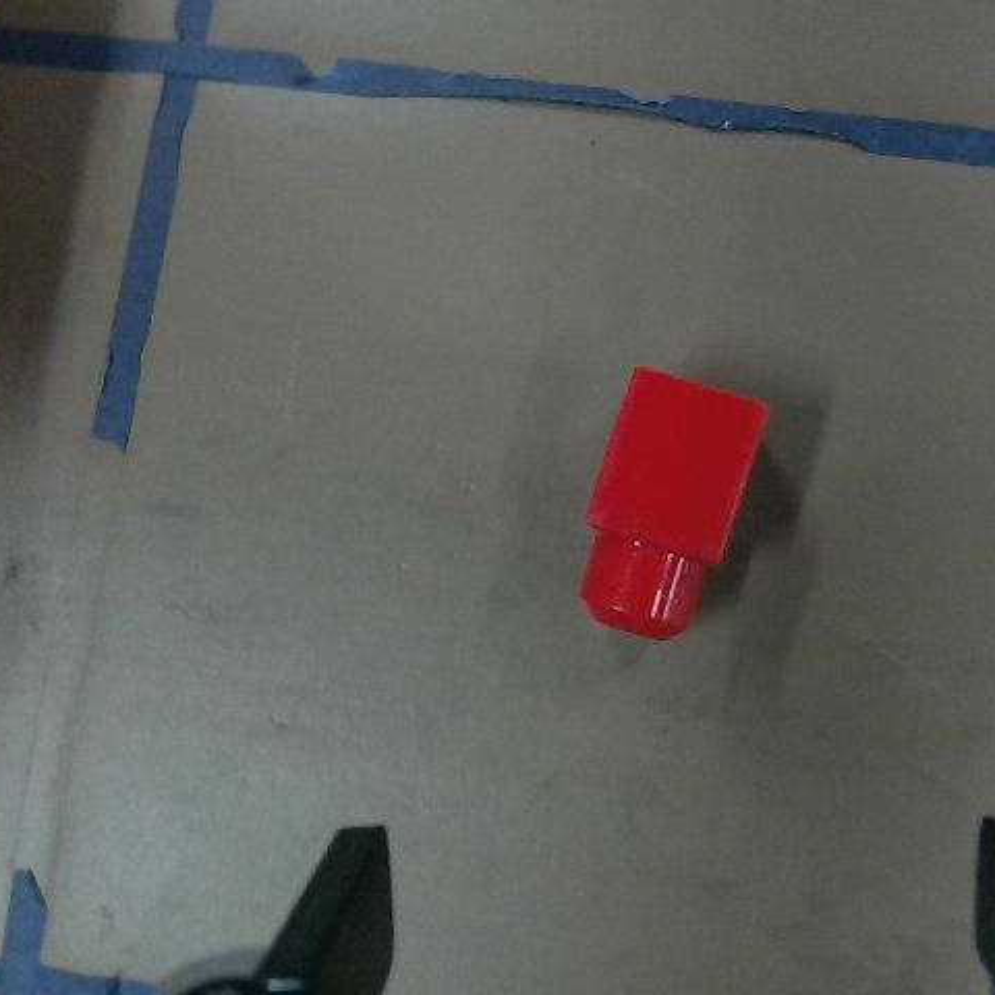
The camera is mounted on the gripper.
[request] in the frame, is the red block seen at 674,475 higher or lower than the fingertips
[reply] Higher
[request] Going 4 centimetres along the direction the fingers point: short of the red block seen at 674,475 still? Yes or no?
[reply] Yes
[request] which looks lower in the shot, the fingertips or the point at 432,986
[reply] The point at 432,986
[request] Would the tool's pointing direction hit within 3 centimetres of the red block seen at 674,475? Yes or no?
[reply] No
